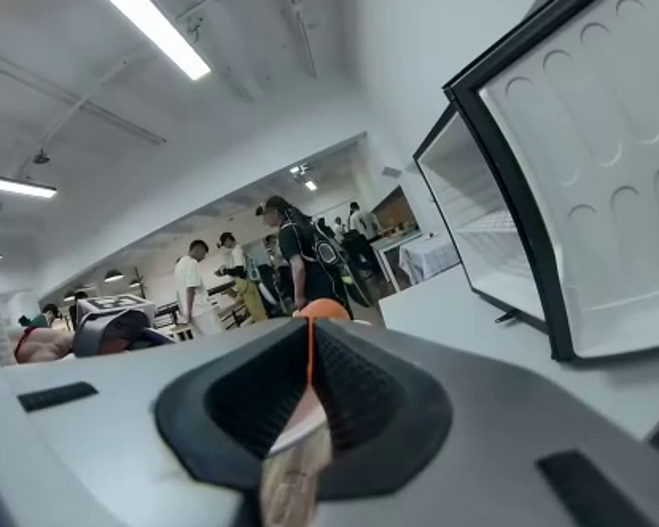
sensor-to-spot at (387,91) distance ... 1.81 m.
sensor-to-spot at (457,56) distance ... 0.85 m.
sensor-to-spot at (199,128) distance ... 2.47 m.
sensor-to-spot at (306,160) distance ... 2.58 m.
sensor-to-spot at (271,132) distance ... 2.49 m.
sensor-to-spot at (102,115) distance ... 1.54 m.
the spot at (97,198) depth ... 2.54 m.
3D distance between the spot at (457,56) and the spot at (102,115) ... 3.14 m.
